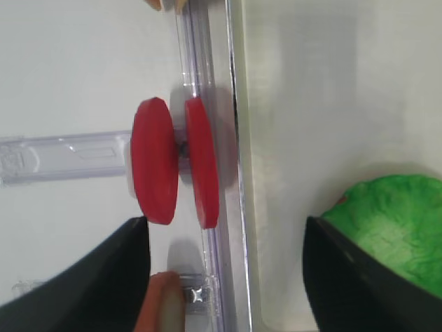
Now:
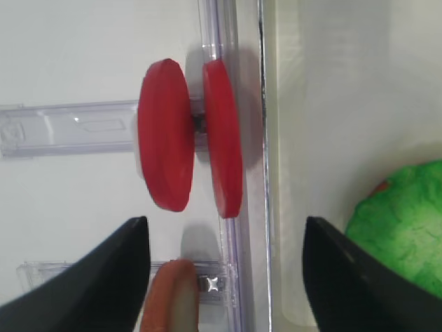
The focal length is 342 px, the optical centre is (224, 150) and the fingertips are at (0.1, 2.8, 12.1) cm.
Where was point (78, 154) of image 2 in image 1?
[73, 179]
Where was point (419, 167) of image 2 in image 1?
[370, 182]
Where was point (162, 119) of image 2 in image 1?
[151, 146]
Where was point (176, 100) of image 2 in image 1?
[162, 130]
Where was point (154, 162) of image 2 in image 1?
[146, 181]
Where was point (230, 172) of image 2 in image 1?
[208, 188]
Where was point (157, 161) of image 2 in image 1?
[148, 180]
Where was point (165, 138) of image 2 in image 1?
[154, 161]
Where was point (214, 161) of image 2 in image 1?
[195, 181]
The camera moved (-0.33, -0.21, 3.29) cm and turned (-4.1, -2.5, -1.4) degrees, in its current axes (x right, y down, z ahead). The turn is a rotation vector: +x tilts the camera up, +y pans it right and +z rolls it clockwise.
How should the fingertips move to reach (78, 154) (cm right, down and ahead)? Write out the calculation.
Match in image 1: (73, 179)
Lens distortion: small
Without the rotation = (73, 179) rotated by (4.1, 2.5, 1.4) degrees = (91, 151)
Disparity in x = 91 - 78 = 13 px
Pixels from centre = 91 - 224 = -133 px
Depth = (focal length · move right - pixels from centre · move ahead) / disparity = (342 · (-0.33) - (-133) · 3.29) / 13 = (-112.86 - (-437.57)) / 13 = 324.71 / 13 = 25.0 cm
Right of the camera = (x - centre x) · depth / focal length = (78 - 224) · 25.0 / 342 = -10.7 cm
Down from the camera = (y - centre y) · depth / focal length = (154 - 150) · 25.0 / 342 = 0.3 cm
Offset = (right, down, depth) - fingertips = (-10.7, 0.3, 25.0) - (0.1, 2.8, 12.1) = (-10.8, -2.5, 12.9) cm
Between the fingers? no
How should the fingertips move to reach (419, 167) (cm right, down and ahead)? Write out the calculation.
Match in image 1: (370, 182)
Lens distortion: small
Without the rotation = (370, 182) rotated by (4.1, 2.5, 1.4) degrees = (387, 162)
Disparity in x = 387 - 419 = -32 px
Pixels from centre = 387 - 224 = 163 px
Depth = (focal length · move right - pixels from centre · move ahead) / disparity = (342 · (-0.33) - 163 · 3.29) / (-32) = (-112.86 - 536.27) / (-32) = -649.13 / (-32) = 20.3 cm
Right of the camera = (x - centre x) · depth / focal length = (419 - 224) · 20.3 / 342 = 11.6 cm
Down from the camera = (y - centre y) · depth / focal length = (167 - 150) · 20.3 / 342 = 1.0 cm
Offset = (right, down, depth) - fingertips = (11.6, 1.0, 20.3) - (0.1, 2.8, 12.1) = (11.5, -1.8, 8.2) cm
Between the fingers? no
